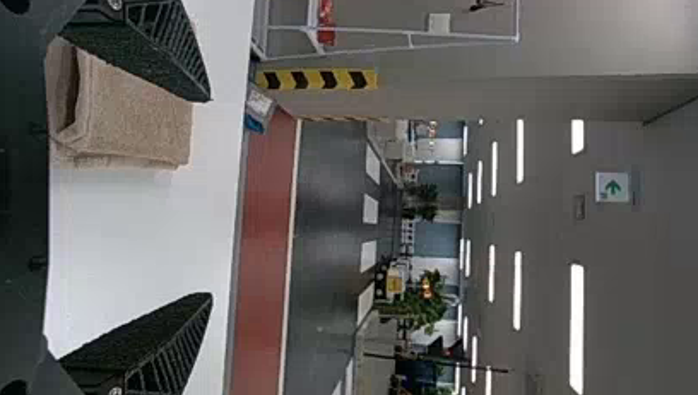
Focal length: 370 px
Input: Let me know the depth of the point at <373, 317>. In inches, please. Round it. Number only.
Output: 329
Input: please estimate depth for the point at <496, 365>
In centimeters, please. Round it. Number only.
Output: 696
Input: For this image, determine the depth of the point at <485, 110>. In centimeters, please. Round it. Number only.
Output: 265
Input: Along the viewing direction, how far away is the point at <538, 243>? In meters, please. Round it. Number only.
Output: 5.04
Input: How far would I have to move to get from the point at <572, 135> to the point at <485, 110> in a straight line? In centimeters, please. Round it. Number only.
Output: 197
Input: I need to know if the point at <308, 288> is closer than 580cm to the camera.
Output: yep
